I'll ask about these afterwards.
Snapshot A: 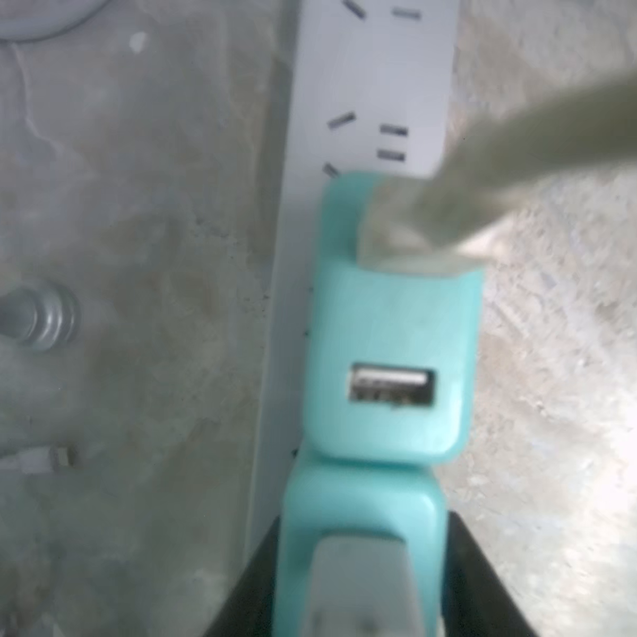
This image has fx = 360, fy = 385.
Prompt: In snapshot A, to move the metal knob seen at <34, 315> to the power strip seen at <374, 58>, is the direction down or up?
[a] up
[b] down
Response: [a]

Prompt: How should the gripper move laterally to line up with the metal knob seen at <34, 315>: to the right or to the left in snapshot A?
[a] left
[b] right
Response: [a]

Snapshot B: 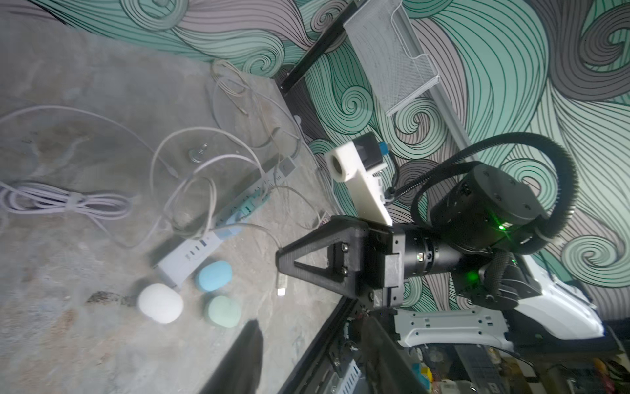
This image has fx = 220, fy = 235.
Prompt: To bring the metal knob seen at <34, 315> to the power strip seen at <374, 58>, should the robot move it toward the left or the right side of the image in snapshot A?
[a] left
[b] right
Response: [b]

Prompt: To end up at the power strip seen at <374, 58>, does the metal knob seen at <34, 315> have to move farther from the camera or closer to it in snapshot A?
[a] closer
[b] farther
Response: [a]

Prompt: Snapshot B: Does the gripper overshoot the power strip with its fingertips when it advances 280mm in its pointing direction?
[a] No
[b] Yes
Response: [b]

